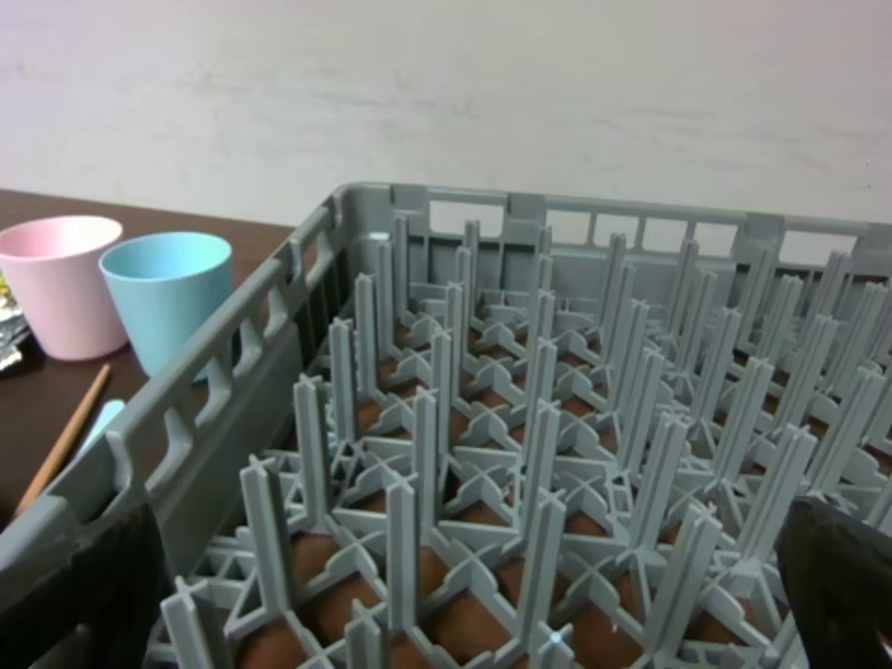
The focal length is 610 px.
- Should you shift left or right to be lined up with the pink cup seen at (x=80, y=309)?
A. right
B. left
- B. left
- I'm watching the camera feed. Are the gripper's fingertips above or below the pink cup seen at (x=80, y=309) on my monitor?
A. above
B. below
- B. below
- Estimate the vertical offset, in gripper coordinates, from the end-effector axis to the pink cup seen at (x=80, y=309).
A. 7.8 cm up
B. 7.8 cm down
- B. 7.8 cm down
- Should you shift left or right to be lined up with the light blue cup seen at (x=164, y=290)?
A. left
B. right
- A. left
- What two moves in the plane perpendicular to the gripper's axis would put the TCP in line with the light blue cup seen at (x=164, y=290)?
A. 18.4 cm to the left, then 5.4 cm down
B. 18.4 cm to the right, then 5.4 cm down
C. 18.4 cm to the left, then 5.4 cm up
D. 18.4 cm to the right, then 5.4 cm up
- A. 18.4 cm to the left, then 5.4 cm down
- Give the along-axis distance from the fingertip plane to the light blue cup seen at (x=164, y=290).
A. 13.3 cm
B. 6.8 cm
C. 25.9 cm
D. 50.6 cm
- C. 25.9 cm
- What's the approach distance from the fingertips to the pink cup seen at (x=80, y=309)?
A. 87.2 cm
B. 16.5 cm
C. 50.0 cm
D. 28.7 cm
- D. 28.7 cm
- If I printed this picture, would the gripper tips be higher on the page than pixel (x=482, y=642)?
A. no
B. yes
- B. yes
